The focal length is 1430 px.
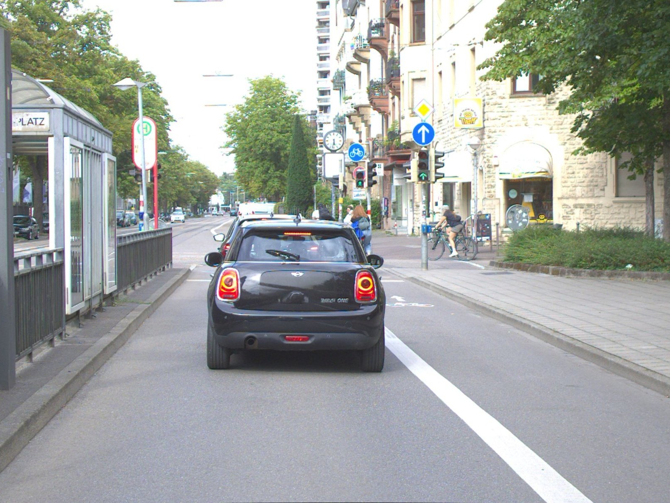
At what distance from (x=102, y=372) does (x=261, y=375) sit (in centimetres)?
146

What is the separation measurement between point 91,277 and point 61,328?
7.92 ft

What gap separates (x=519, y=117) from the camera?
49.0 metres

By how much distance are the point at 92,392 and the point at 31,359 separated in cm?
62

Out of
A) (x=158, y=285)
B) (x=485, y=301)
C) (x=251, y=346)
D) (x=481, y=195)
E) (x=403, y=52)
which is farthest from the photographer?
(x=403, y=52)

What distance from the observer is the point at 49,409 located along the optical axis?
9886 millimetres

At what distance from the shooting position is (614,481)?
27.5 ft

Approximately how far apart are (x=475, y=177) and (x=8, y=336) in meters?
42.6

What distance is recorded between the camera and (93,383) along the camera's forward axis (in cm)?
1216

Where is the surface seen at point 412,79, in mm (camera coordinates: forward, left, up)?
(71490, -3880, 8510)

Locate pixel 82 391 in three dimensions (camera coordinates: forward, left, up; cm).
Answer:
(1143, 201, -111)

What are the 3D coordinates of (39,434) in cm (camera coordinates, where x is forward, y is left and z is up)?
(925, 190, -117)

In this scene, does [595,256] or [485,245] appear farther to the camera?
[485,245]

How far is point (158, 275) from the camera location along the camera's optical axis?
2653cm

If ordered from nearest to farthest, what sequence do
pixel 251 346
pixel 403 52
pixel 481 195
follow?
pixel 251 346
pixel 481 195
pixel 403 52

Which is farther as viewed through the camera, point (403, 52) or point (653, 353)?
point (403, 52)

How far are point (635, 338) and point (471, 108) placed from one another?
33628 mm

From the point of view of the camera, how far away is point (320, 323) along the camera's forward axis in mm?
12778

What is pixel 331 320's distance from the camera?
41.7 ft

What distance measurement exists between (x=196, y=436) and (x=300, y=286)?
3.38 meters

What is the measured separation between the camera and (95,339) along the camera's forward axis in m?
15.3

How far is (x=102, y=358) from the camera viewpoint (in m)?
13.3

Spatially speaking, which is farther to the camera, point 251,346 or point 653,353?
point 653,353
